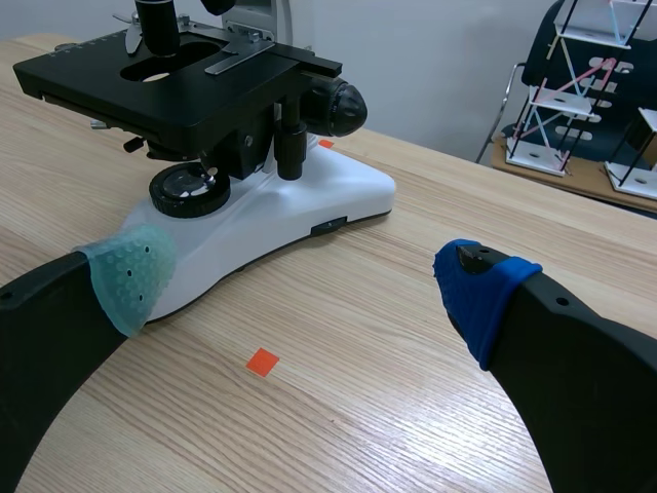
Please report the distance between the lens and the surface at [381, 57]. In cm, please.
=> 135.3 centimeters
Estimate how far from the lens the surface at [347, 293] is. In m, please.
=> 0.371 meters
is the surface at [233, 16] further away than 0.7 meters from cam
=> no
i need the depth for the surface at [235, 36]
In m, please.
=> 0.297 meters
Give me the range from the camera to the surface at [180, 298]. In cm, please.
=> 31.8 centimeters
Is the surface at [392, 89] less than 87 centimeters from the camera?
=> no
